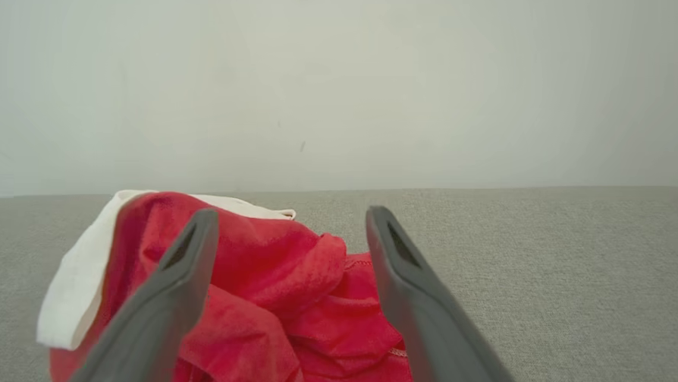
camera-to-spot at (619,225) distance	33.7cm
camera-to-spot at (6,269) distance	31.1cm
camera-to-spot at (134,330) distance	6.6cm
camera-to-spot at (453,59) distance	49.9cm
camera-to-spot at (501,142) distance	53.7cm
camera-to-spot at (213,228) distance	10.1cm
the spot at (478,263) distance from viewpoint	29.1cm
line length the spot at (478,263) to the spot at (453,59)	31.0cm
